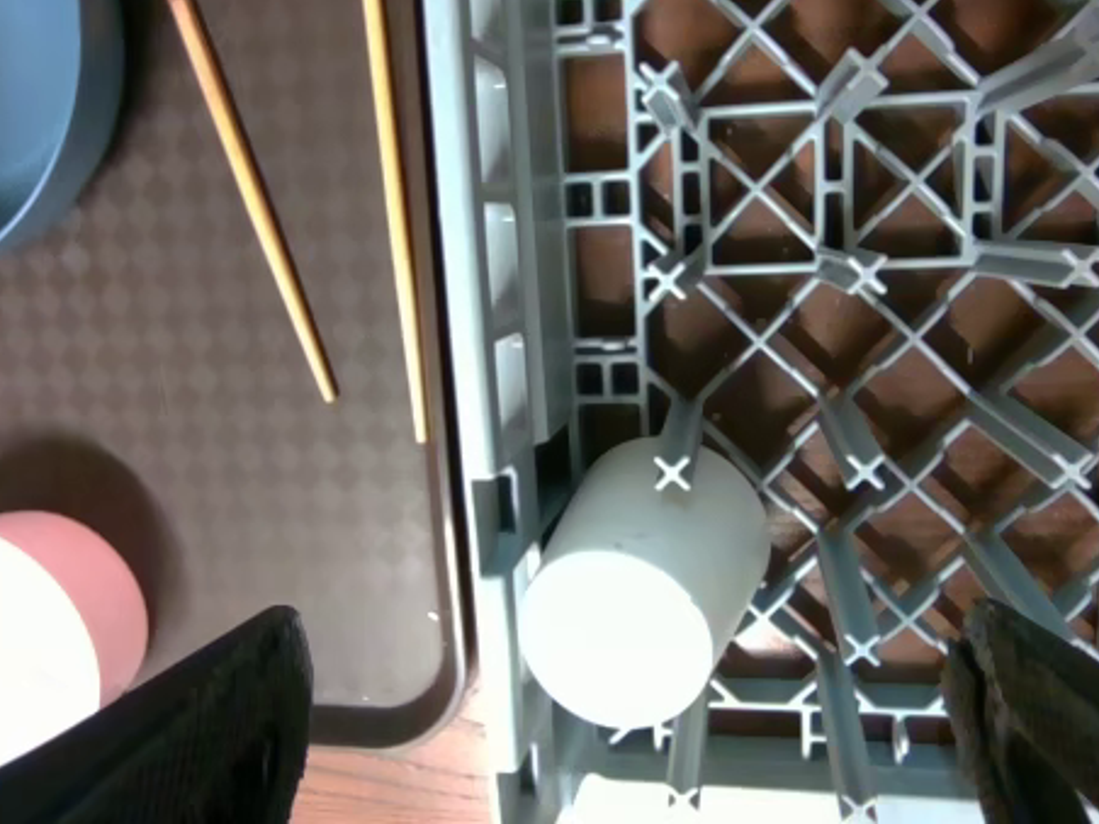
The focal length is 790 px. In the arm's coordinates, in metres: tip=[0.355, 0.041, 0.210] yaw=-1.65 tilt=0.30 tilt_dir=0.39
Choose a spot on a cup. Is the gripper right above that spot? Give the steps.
Cup: at (638, 584)
Where the gripper would land: (698, 387)
Gap right in the picture ≈ -0.012 m
Gap up in the picture ≈ -0.043 m
Picture right, in the arm's axes = (cos(yaw), sin(yaw)) = (cos(-1.65), sin(-1.65)) = (-0.079, -0.997)
Picture up, in the arm's axes = (-sin(yaw), cos(yaw)) = (0.997, -0.079)
Move = gap right × picture right + gap up × picture up = -0.012 × (-0.079, -0.997) + (-0.043) × (0.997, -0.079) = (-0.042, 0.015) m
Goal = tip + move = (0.355, 0.041) + (-0.042, 0.015) = (0.313, 0.056) m
Length of the move = √((-0.042)² + 0.015²) = 0.045 m
Lined up (within 0.02 m)? 0.045 ≥ 0.02, so no
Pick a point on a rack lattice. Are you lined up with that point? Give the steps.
Rack lattice: at (944, 314)
Where the gripper would land: (698, 387)
Gap right in the picture ≈ 0.090 m
Gap up in the picture ≈ 0.029 m
Picture right, in the arm's axes = (cos(yaw), sin(yaw)) = (cos(-1.65), sin(-1.65)) = (-0.079, -0.997)
Picture up, in the arm's axes = (-sin(yaw), cos(yaw)) = (0.997, -0.079)
Move = gap right × picture right + gap up × picture up = 0.090 × (-0.079, -0.997) + 0.029 × (0.997, -0.079) = (0.022, -0.092) m
Goal = tip + move = (0.355, 0.041) + (0.022, -0.092) = (0.377, -0.051) m
Length of the move = √(0.022² + (-0.092)²) = 0.095 m
Lined up (within 0.02 m)? 0.095 ≥ 0.02, so no
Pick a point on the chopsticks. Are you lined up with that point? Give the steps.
Chopsticks: at (246, 193)
Where the gripper would land: (698, 387)
Gap right in the picture ≈ -0.183 m
Gap up in the picture ≈ 0.075 m
Picture right, in the arm's axes = (cos(yaw), sin(yaw)) = (cos(-1.65), sin(-1.65)) = (-0.079, -0.997)
Picture up, in the arm's axes = (-sin(yaw), cos(yaw)) = (0.997, -0.079)
Move = gap right × picture right + gap up × picture up = -0.183 × (-0.079, -0.997) + 0.075 × (0.997, -0.079) = (0.089, 0.177) m
Goal = tip + move = (0.355, 0.041) + (0.089, 0.177) = (0.444, 0.218) m
Length of the move = √(0.089² + 0.177²) = 0.198 m
Lined up (within 0.02 m)? 0.198 ≥ 0.02, so no
